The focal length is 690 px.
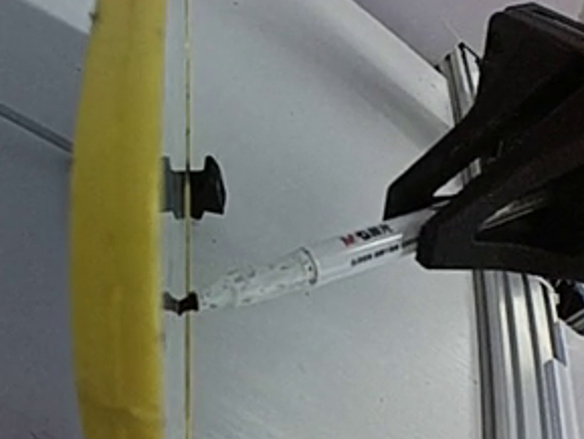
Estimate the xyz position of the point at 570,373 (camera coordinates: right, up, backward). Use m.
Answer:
(0.222, -0.120, -0.507)

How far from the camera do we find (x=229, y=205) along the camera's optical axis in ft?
1.188

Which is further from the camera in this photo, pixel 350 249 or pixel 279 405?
pixel 279 405

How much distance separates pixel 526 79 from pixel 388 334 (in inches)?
8.65

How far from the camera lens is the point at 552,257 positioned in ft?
0.651

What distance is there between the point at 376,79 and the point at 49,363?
0.415 m

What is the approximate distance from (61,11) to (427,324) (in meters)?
0.288

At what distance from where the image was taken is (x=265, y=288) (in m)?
0.150

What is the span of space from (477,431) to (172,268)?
217mm

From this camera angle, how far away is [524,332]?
47.6 centimetres

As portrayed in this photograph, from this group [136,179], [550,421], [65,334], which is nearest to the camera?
[136,179]

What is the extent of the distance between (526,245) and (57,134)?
0.715 ft

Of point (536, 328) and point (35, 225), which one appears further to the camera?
point (536, 328)

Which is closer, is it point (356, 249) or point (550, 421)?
point (356, 249)

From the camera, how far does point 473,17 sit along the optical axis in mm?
698

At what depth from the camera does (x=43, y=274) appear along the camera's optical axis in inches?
10.40

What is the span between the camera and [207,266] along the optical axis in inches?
12.81

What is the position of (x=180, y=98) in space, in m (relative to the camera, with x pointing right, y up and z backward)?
(-0.063, 0.070, -0.387)

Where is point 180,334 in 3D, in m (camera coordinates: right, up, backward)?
(-0.047, -0.050, -0.290)

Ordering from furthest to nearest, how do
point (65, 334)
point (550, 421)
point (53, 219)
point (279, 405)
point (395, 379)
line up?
point (550, 421) → point (395, 379) → point (279, 405) → point (53, 219) → point (65, 334)

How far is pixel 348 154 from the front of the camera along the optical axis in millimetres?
474

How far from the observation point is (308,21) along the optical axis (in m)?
0.565

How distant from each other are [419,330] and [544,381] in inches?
4.93
